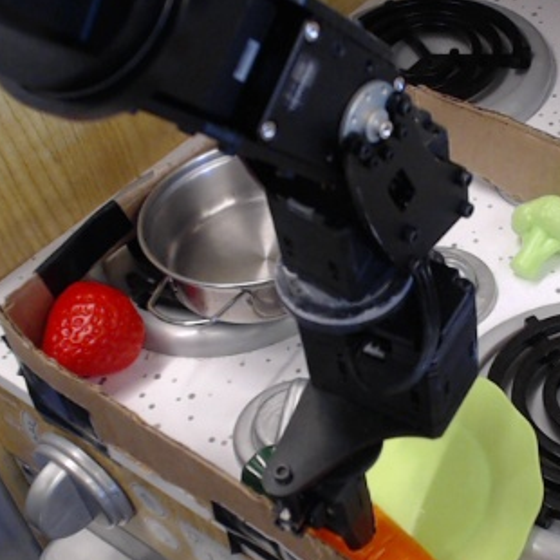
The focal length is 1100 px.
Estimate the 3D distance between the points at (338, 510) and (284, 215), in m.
0.10
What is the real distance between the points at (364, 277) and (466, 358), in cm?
4.8
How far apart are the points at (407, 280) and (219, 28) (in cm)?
11.1
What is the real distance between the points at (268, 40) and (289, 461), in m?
0.14
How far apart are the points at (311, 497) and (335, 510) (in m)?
0.008
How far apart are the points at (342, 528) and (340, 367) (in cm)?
5.4
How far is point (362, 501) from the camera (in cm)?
34.6
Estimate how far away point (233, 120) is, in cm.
23.1
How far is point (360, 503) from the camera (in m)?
0.34
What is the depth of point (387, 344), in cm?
30.3
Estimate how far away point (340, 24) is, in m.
0.23
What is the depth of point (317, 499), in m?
0.33
